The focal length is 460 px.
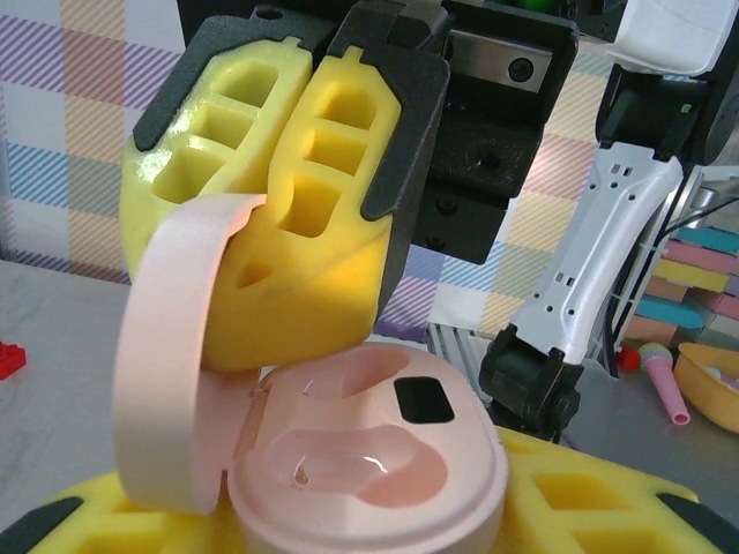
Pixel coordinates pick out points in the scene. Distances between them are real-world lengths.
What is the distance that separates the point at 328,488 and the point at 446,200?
9.2 cm

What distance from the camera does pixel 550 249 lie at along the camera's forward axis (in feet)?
2.411

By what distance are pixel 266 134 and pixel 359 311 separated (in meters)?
0.037

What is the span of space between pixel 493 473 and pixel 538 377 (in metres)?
0.370

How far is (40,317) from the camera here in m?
0.562

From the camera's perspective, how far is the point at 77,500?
61 mm

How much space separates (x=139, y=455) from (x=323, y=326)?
0.038 metres

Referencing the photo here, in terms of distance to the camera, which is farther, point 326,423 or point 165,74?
point 165,74

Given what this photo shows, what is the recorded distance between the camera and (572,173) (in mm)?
692

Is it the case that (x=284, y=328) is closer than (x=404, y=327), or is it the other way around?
(x=284, y=328)

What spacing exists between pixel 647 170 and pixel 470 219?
0.326 metres

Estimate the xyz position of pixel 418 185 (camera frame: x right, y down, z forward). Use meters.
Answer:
(0.011, -0.018, 0.090)

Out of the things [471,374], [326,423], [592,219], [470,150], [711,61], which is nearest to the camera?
[326,423]

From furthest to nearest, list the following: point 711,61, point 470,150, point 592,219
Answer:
1. point 592,219
2. point 711,61
3. point 470,150

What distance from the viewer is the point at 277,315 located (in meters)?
0.073

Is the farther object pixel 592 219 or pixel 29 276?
pixel 29 276

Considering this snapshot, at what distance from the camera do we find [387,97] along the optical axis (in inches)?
3.36

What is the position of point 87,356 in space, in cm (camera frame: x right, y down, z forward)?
(-31.4, 8.9, 51.3)

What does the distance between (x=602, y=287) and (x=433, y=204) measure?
1.057 ft

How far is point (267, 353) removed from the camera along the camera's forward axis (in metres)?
0.077

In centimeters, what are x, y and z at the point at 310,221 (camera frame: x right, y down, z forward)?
(-1.0, -1.0, 8.2)

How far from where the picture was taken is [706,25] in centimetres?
30.9

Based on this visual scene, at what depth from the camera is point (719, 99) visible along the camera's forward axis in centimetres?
34.1
